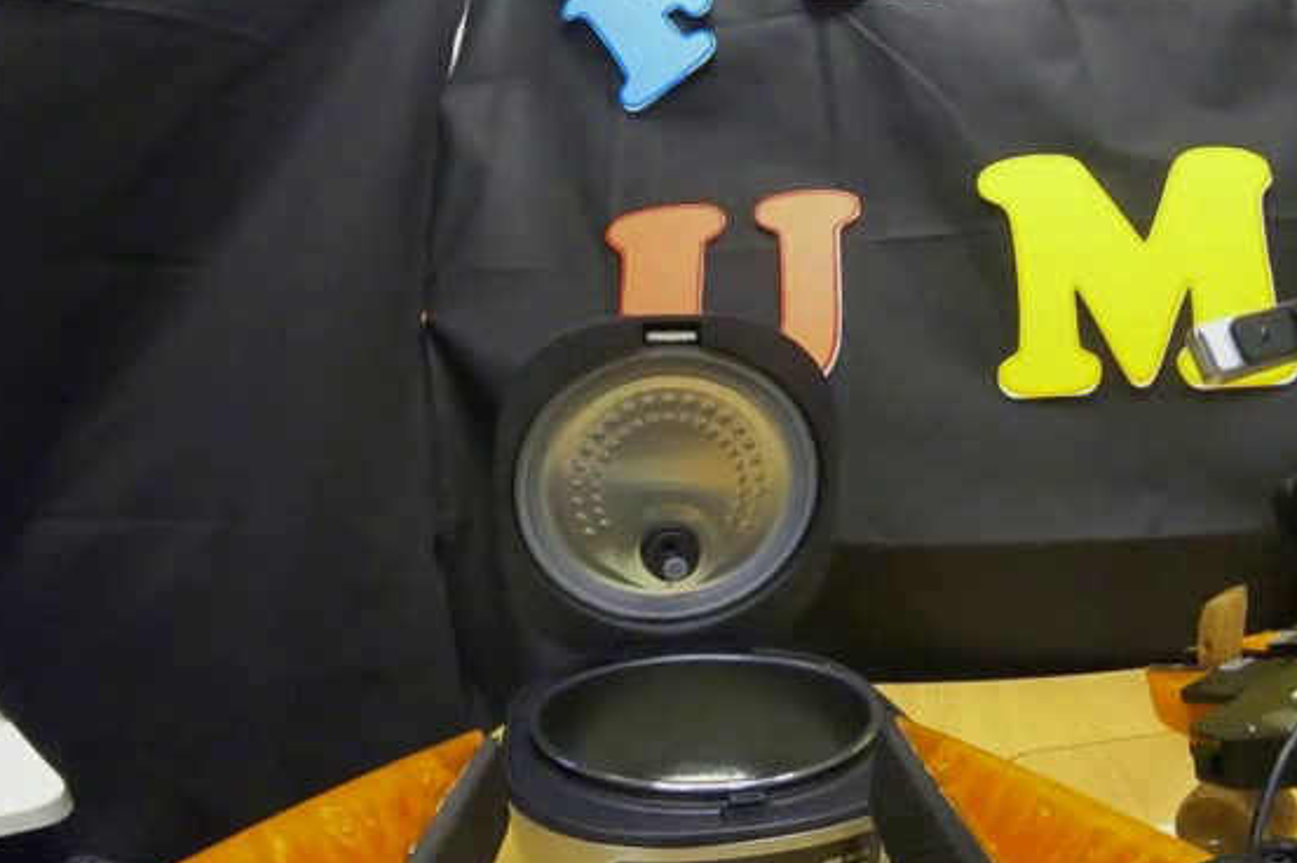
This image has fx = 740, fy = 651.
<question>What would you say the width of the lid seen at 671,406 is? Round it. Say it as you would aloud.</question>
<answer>Twenty centimetres.</answer>
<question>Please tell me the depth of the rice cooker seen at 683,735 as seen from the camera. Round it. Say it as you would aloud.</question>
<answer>Forty-one centimetres.</answer>
